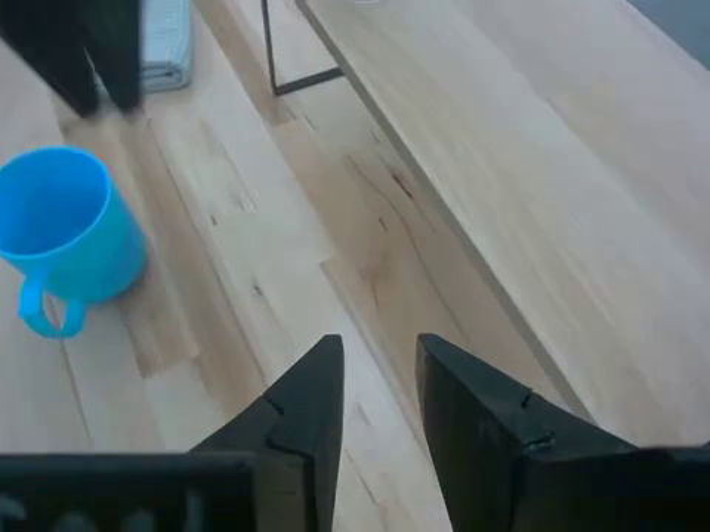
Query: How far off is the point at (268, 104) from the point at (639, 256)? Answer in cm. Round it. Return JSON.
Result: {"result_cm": 35}
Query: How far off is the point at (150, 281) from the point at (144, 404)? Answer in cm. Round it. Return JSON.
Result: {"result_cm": 10}
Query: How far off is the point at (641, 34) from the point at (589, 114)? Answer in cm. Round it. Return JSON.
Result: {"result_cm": 9}
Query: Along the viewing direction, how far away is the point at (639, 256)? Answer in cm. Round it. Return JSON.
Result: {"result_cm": 23}
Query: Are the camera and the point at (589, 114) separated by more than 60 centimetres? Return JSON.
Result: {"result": false}
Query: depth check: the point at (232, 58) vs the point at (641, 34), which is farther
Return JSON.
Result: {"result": "point at (232, 58)"}
